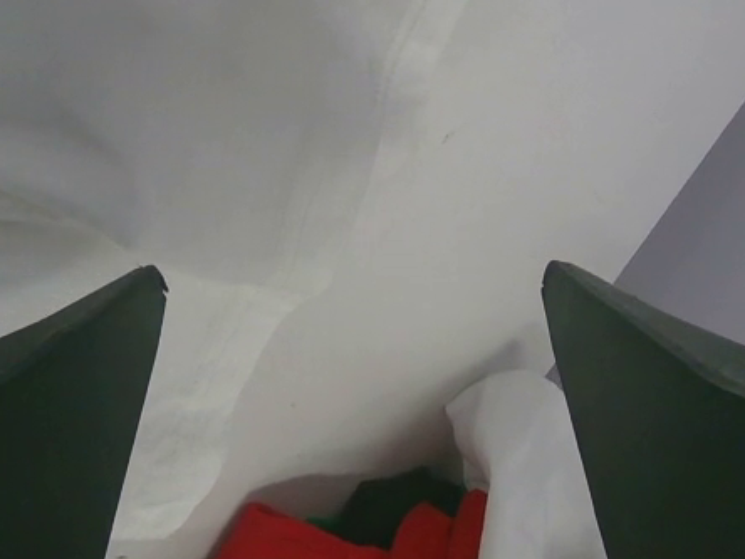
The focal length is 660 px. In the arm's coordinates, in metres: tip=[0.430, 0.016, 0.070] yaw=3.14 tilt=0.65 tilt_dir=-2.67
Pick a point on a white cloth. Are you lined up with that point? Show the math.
White cloth: pixel (544, 551)
Spot straight below the gripper: (250, 179)
Error right in the image ≈ 0.086 m
Error up in the image ≈ -0.185 m
Image right, in the arm's axes = (cos(yaw), sin(yaw)) = (cos(3.14), sin(3.14)) = (-1.000, 0.002)
Image up, in the arm's axes = (-sin(yaw), cos(yaw)) = (-0.002, -1.000)
Move = error right · image right + error up · image up = 0.086 · (-1.000, 0.002) + (-0.185) · (-0.002, -1.000) = (-0.086, 0.185) m
Target = tip + move = (0.430, 0.016) + (-0.086, 0.185) = (0.344, 0.201) m
Length of the move = √((-0.086)² + 0.185²) = 0.204 m
Lined up (within 0.02 m)? 0.204 ≥ 0.02, so no
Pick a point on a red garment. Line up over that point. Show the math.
Red garment: pixel (276, 556)
Spot straight below the gripper: (250, 179)
Error right in the image ≈ -0.014 m (as if seen from straight overhead; perspective puts the point's pixel right of the landing spot)
Error up in the image ≈ -0.168 m
Image right, in the arm's axes = (cos(yaw), sin(yaw)) = (cos(3.14), sin(3.14)) = (-1.000, 0.002)
Image up, in the arm's axes = (-sin(yaw), cos(yaw)) = (-0.002, -1.000)
Move = error right · image right + error up · image up = -0.014 · (-1.000, 0.002) + (-0.168) · (-0.002, -1.000) = (0.014, 0.168) m
Target = tip + move = (0.430, 0.016) + (0.014, 0.168) = (0.444, 0.184) m
Length of the move = √(0.014² + 0.168²) = 0.169 m
Lined up before the move (within 0.02 m)? 0.169 ≥ 0.02, so no
